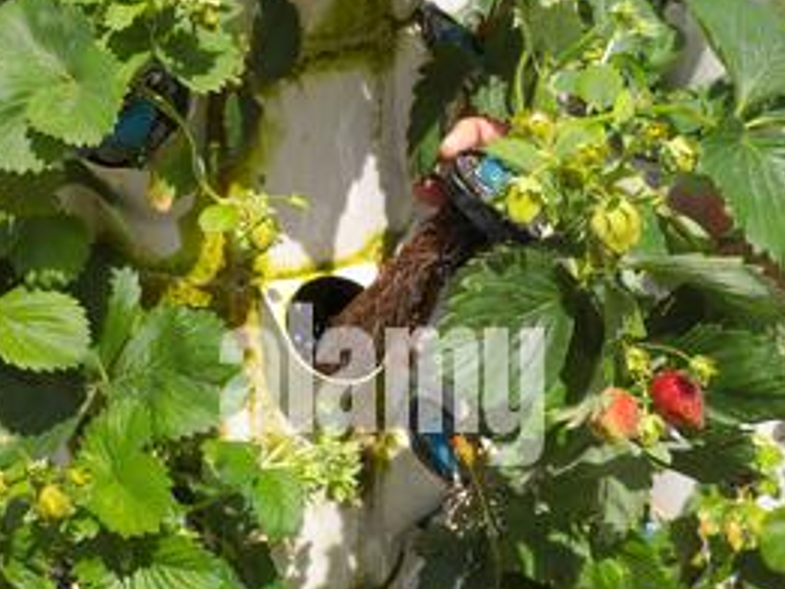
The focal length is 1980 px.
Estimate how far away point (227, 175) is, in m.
1.22
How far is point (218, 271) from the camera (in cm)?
125.0
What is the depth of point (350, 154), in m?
1.28
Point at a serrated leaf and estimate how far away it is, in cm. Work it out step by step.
Location: (43, 85)
Edge pixels: (31, 169), (52, 1)
Apparent size = sqrt((52 - 31)^2 + (169 - 1)^2) = 169 px
True size ≈ 9.7 cm
Distance = focal length * true size / apparent size = 1980 * 9.7 / 169 = 113.6 cm
